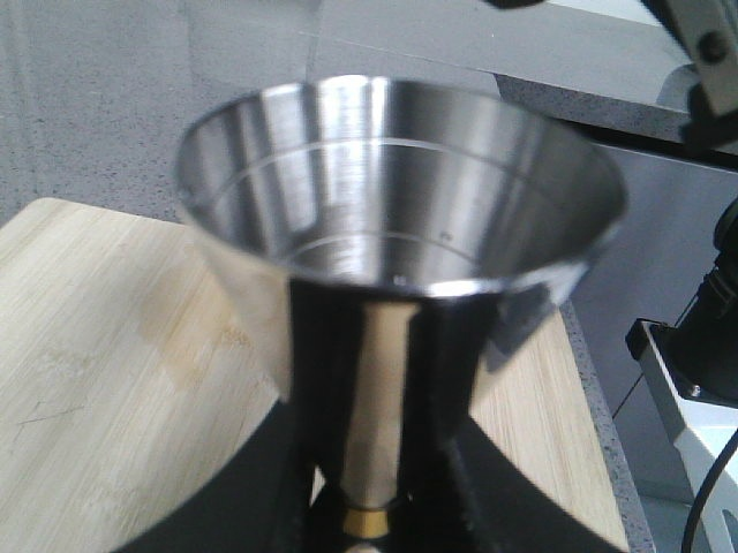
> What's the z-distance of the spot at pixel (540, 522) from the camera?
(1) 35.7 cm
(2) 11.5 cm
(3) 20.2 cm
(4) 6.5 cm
4
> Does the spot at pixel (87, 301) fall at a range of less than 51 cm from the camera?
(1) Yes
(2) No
1
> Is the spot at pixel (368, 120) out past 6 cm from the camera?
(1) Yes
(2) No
1
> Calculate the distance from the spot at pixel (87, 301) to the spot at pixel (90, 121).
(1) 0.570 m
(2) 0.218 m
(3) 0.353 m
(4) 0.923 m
2
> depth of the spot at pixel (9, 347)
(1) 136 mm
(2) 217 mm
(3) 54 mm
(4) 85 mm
2
